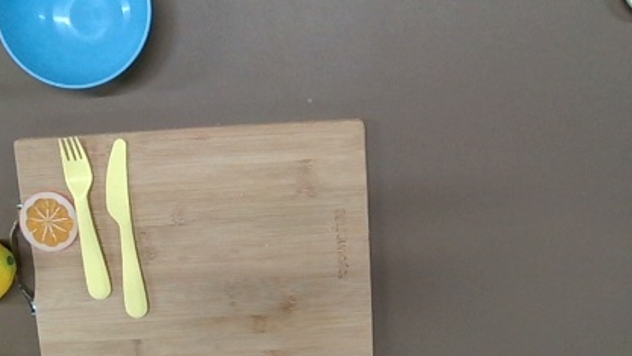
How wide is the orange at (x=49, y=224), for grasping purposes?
5.5 centimeters
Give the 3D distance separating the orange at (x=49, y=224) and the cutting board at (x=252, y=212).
19.4 centimeters
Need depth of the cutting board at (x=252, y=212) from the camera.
55.8 centimeters
